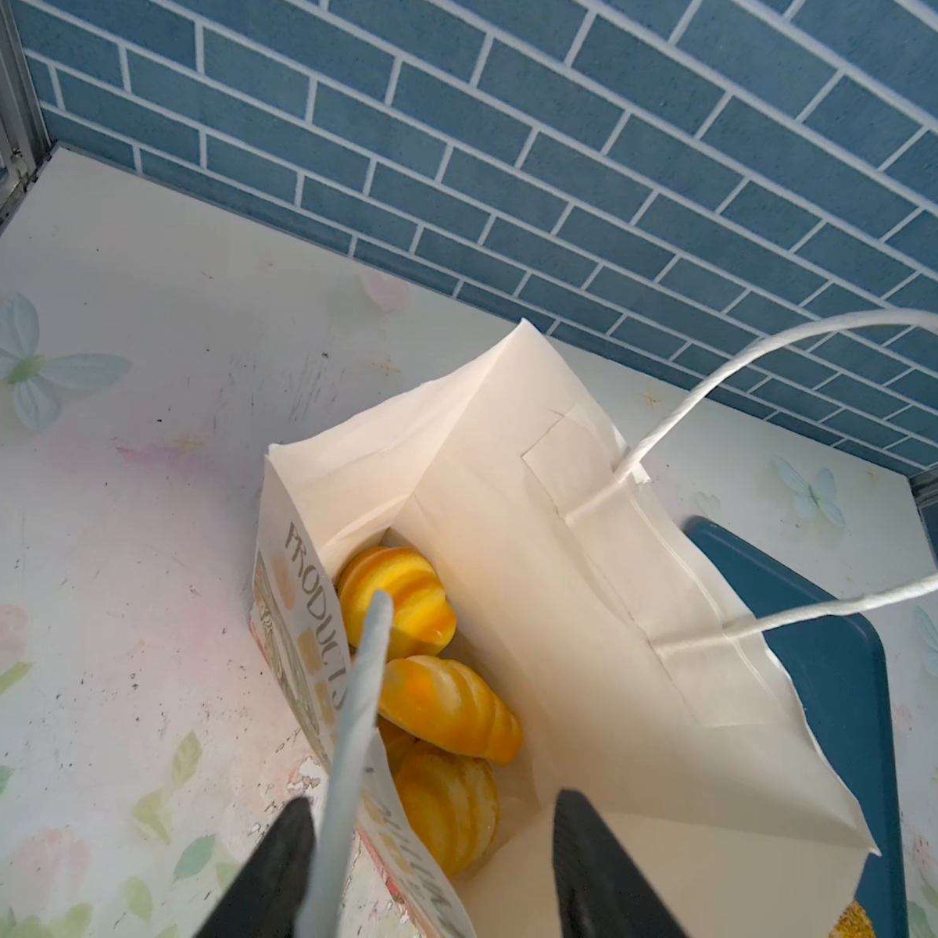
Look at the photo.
Lining my fingers up with the yellow pastry at pixel column 439, row 701 takes a sideways move of 0.5 cm to the right.
Relative to the gripper, the cream-white paper bag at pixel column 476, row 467 is on the right.
For the fingertips to be even with the yellow pastry at pixel column 439, row 701, the arm must advance 13.2 cm.
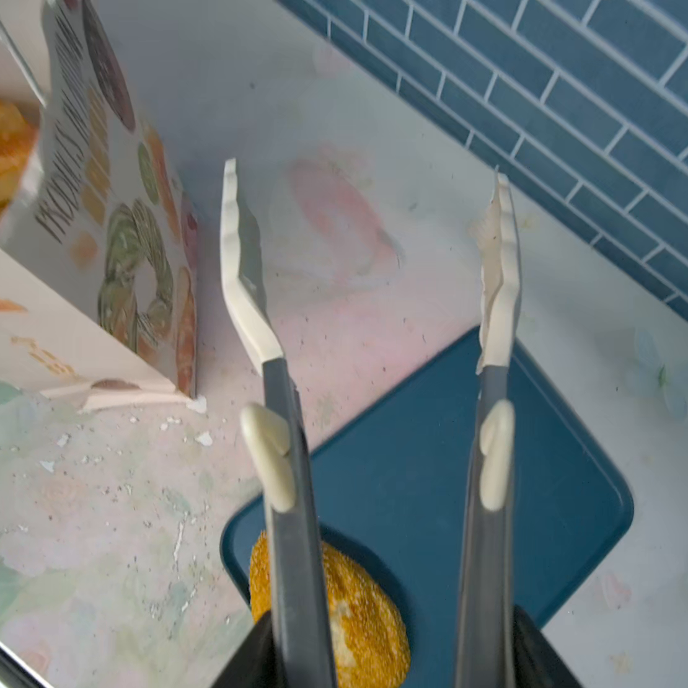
Lining my fingers up with the blue tray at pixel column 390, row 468 takes a sideways move of 0.9 cm to the right.
Relative to the gripper, the paper bag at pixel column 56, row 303 is on the left.
For the fingertips to be even with the blue tray, the arm must advance 29.6 cm.
